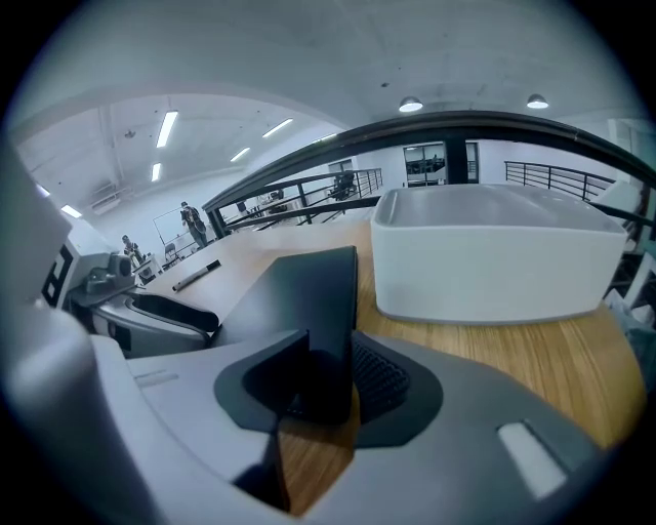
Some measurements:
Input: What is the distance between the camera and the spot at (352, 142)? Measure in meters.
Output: About 0.41 meters.
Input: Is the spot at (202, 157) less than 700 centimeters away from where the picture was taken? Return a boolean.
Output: True
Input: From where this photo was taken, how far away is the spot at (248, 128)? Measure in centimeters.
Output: About 365 centimeters.
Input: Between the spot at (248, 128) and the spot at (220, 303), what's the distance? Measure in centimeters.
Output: About 577 centimeters.
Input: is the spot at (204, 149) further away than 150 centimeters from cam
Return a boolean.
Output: True
